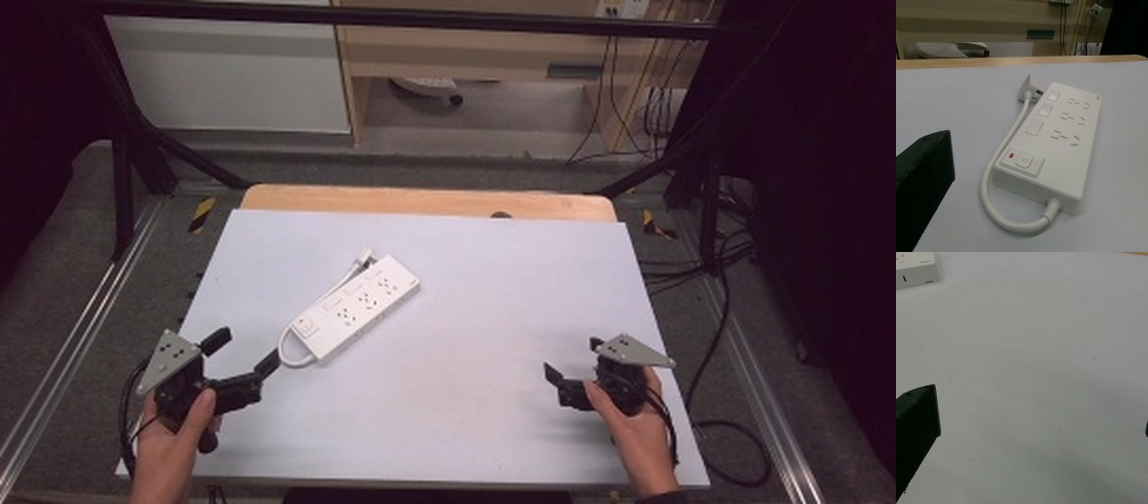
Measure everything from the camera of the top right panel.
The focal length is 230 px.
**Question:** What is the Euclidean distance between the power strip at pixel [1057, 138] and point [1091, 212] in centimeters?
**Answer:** 8.6 cm

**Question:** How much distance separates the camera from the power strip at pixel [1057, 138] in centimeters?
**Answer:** 25.9 cm

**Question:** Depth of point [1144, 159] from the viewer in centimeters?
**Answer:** 28.4 cm

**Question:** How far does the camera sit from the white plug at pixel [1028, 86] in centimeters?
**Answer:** 34.2 cm

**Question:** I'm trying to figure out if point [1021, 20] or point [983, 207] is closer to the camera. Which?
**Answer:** Point [983, 207]

